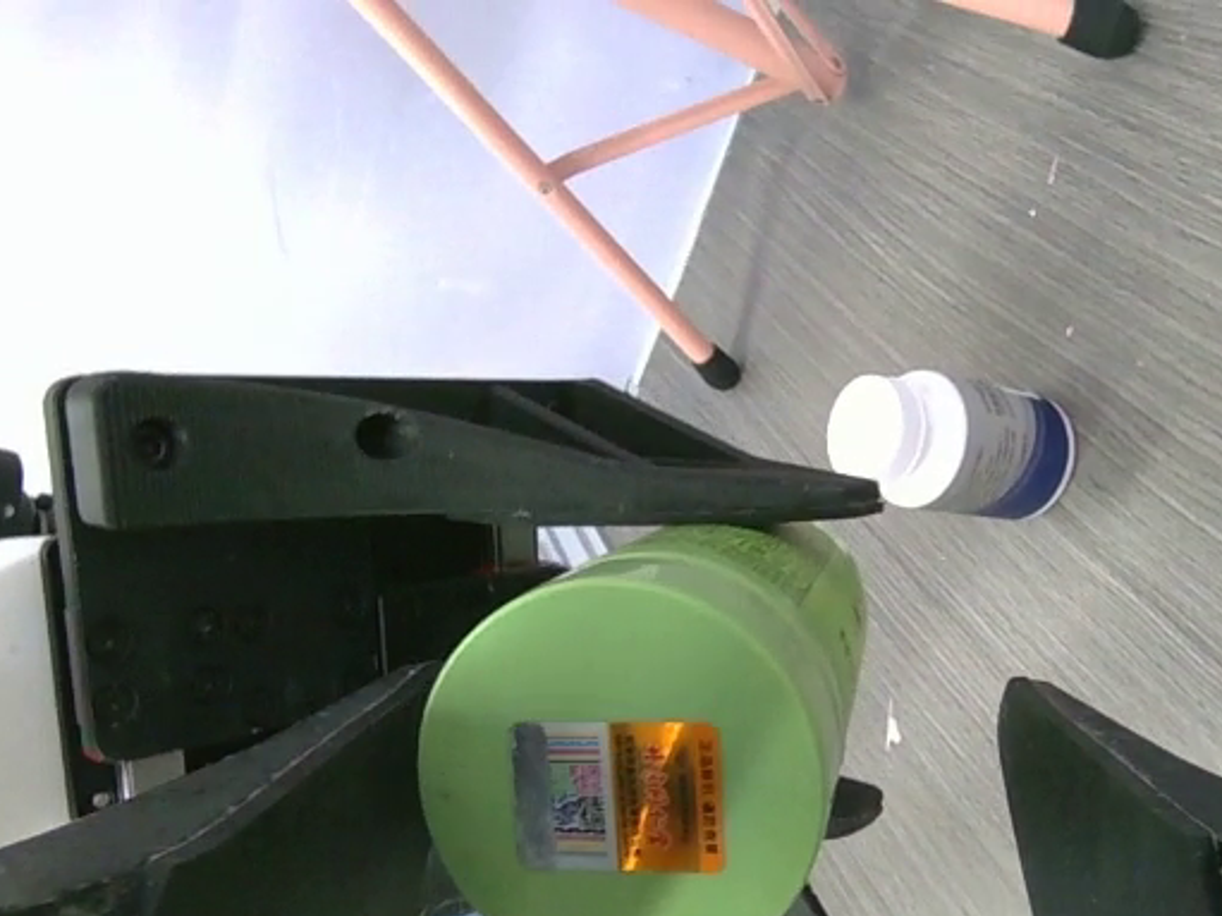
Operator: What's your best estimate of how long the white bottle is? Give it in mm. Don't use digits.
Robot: Ninety-five millimetres.
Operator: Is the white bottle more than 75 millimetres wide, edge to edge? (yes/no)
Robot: No.
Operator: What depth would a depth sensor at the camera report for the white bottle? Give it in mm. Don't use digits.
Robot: Three hundred fifty-nine millimetres.
